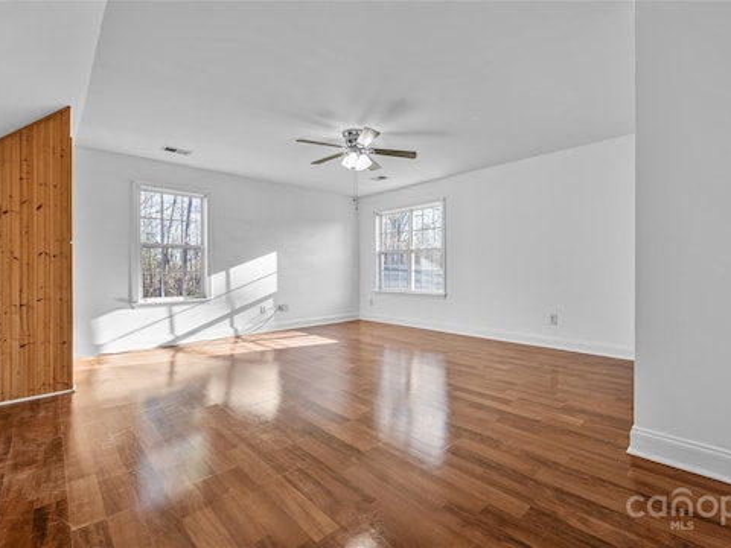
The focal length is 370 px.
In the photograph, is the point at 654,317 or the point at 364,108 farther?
the point at 364,108

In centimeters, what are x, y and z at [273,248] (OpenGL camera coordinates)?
(-147, 41, -638)

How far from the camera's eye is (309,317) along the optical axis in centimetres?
681

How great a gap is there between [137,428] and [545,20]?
3571 mm

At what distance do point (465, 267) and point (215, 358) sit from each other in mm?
3560

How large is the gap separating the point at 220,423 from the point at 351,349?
230cm

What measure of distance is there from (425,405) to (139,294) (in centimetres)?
419

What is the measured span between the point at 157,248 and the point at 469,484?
5.08 m

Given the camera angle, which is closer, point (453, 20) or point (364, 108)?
point (453, 20)

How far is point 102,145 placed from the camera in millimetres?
4699

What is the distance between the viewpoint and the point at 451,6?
201cm

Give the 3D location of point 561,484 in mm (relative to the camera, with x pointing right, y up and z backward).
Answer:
(924, -989, -1633)

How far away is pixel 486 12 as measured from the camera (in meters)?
2.03

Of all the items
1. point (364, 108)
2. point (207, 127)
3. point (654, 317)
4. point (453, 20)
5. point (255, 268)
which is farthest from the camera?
point (255, 268)

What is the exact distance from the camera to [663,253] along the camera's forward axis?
5.79 ft

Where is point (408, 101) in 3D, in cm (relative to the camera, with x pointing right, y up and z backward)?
(39, 147, -314)

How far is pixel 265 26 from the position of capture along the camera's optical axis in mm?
2293

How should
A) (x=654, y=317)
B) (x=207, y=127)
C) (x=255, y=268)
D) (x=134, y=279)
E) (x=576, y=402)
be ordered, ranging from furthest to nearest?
(x=255, y=268) > (x=134, y=279) > (x=207, y=127) > (x=576, y=402) > (x=654, y=317)

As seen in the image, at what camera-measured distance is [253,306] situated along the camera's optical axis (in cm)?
617

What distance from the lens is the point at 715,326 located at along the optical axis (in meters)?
1.60

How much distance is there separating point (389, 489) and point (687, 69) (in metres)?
2.52

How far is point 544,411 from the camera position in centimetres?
248
